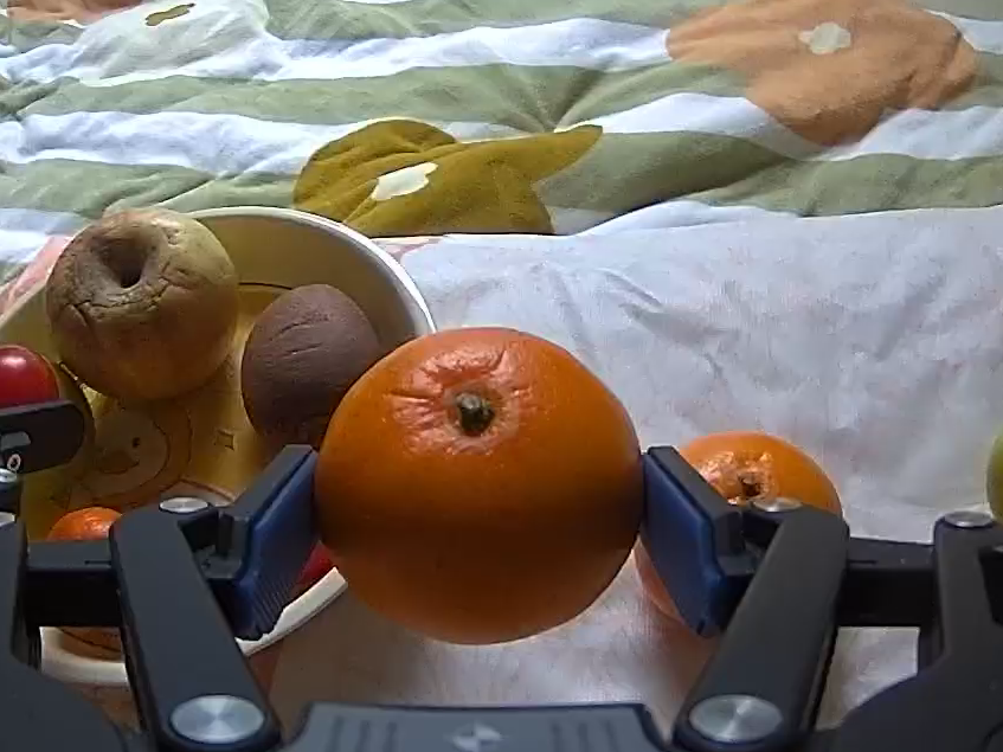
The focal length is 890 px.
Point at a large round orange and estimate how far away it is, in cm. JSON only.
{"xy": [477, 483], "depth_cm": 12.0}
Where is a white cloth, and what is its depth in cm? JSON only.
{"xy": [937, 309], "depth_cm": 30.4}
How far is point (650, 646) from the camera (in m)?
0.236
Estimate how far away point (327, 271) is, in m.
0.333
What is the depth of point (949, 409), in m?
0.273
